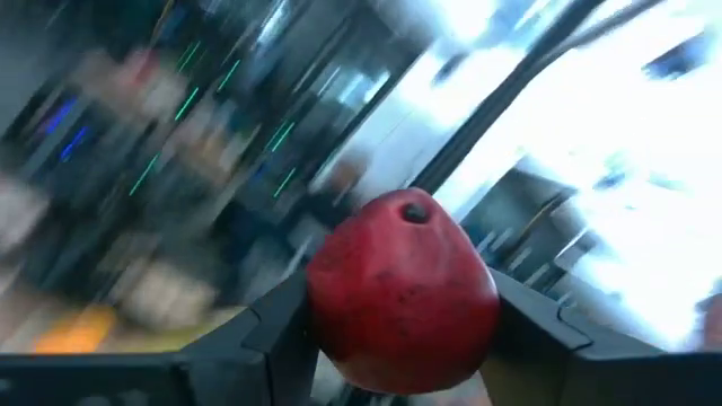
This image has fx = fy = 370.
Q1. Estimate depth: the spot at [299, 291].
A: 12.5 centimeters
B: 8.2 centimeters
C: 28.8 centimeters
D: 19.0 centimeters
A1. B

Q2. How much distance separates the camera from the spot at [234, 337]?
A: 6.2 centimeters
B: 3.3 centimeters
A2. A

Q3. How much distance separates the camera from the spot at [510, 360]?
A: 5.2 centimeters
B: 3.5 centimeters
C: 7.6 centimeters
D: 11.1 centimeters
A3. C

